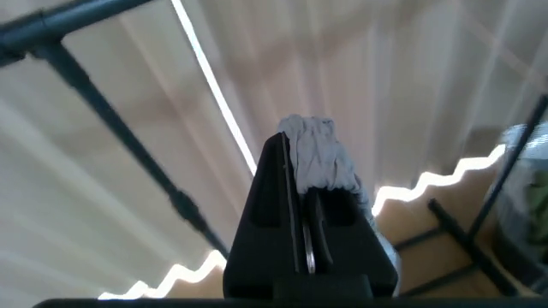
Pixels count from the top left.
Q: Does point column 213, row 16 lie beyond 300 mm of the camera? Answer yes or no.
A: yes
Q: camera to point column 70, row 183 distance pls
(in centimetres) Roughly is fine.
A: 79 cm
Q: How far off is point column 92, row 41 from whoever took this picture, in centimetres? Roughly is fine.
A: 56 cm
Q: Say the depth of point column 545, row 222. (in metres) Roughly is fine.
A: 0.67 m
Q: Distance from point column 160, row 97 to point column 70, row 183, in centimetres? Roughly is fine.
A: 39 cm
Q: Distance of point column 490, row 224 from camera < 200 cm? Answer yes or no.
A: yes
